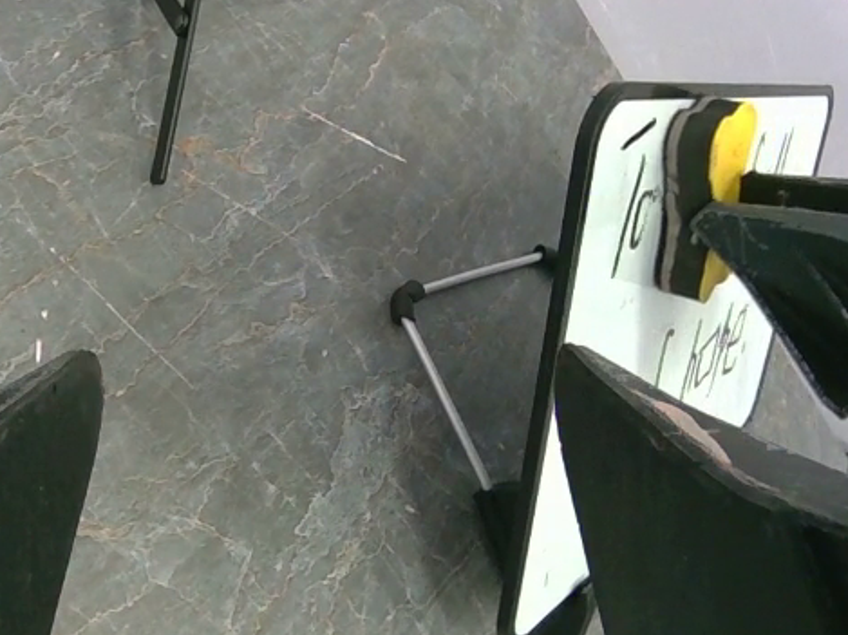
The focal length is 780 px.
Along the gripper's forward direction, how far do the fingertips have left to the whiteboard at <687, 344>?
~10.7 centimetres.
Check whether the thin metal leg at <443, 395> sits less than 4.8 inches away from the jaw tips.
No.
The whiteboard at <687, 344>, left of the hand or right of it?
Right.
